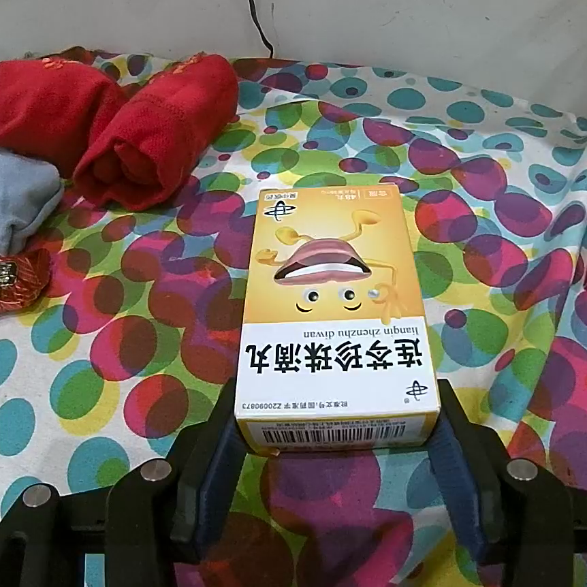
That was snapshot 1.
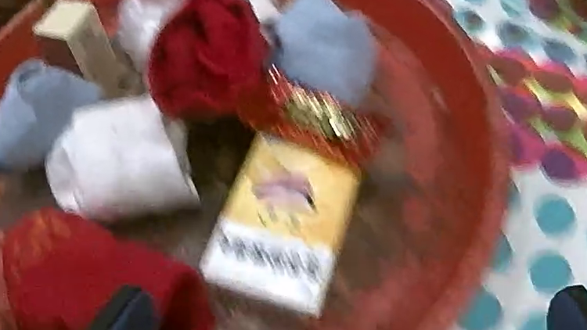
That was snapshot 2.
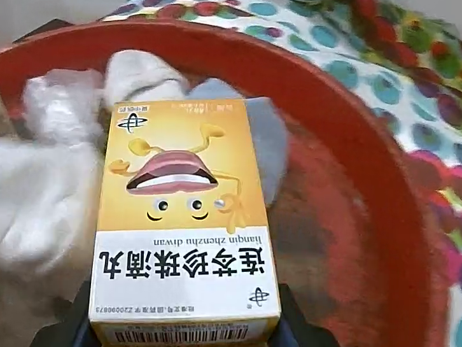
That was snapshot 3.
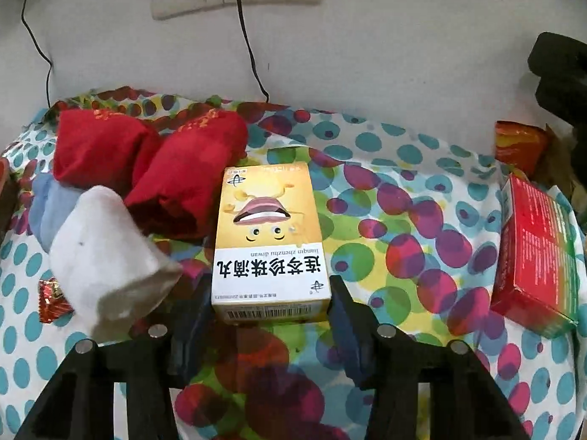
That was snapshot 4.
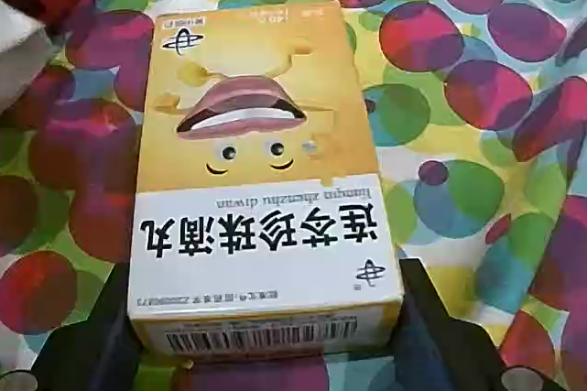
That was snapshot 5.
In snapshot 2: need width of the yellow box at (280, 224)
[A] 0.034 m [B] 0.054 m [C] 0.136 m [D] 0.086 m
B
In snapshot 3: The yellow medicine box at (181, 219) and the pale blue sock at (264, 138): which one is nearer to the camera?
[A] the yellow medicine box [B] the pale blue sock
A
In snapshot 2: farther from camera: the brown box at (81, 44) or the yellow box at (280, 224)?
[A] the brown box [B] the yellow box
A
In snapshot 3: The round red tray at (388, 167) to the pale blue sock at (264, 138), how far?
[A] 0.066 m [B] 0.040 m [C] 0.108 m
A
